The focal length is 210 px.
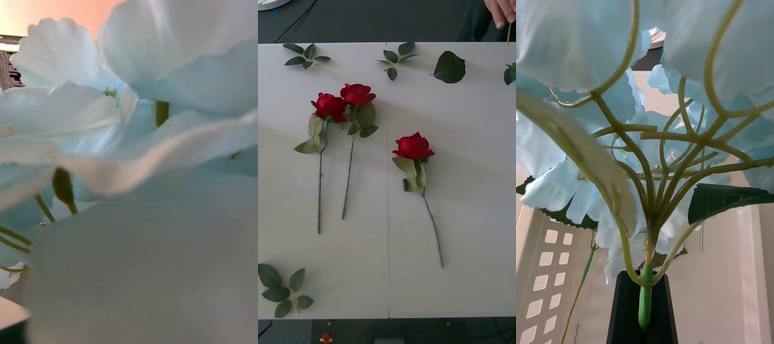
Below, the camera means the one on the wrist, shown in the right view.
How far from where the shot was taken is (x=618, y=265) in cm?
20.7

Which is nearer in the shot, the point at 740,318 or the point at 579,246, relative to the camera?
the point at 740,318

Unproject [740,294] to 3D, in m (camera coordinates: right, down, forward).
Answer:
(0.124, 0.156, 0.266)

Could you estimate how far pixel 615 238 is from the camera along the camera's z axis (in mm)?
205

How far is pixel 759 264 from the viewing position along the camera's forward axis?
0.25 m

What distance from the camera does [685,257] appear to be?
29.0cm

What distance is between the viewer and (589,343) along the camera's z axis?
10.28 inches

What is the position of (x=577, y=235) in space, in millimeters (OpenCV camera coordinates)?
(-99, 95, 315)

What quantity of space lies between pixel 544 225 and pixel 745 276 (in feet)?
0.84

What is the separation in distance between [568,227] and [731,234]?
22.9 cm

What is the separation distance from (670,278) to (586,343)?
0.13 m

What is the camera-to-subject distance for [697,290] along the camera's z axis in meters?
0.27

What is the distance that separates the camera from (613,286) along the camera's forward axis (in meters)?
0.28

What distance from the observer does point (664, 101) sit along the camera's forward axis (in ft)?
1.31

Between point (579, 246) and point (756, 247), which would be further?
point (579, 246)

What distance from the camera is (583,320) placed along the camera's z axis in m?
0.27

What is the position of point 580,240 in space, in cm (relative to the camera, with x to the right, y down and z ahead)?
(-9.4, 10.2, 31.2)

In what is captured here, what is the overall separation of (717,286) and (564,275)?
20.5 centimetres

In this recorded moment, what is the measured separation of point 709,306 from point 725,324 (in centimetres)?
2.6

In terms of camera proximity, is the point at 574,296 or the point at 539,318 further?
the point at 574,296

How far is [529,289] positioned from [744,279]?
25.5 cm
